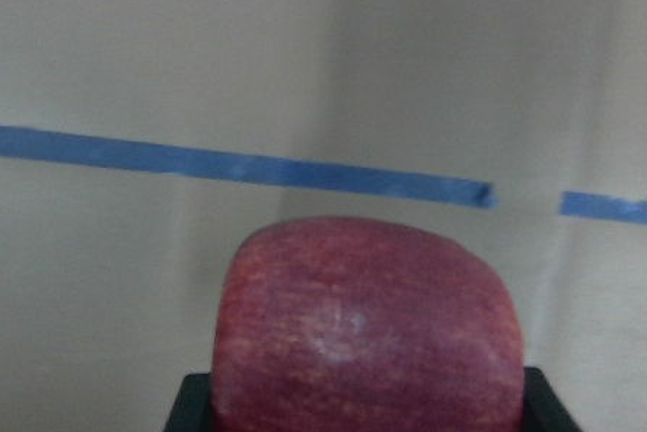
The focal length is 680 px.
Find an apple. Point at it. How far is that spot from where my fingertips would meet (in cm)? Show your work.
Where the fingertips would meet: pixel (357, 401), depth ≈ 16.0 cm
Apple: pixel (367, 374), depth ≈ 13.2 cm
Forward = object depth - fingertip depth = 13.2 - 16.0 = -2.8 cm
Right of the fingertips ≈ 0.0 cm
Down from the fingertips ≈ -1.6 cm
Total distance = sqrt(forward^2 + right^2 + down^2) = sqrt((-2.8)^2 + 0.0^2 + (-1.6)^2) = 3.2 cm
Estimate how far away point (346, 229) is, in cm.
15.2
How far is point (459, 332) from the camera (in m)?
0.14
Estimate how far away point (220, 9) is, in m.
0.24
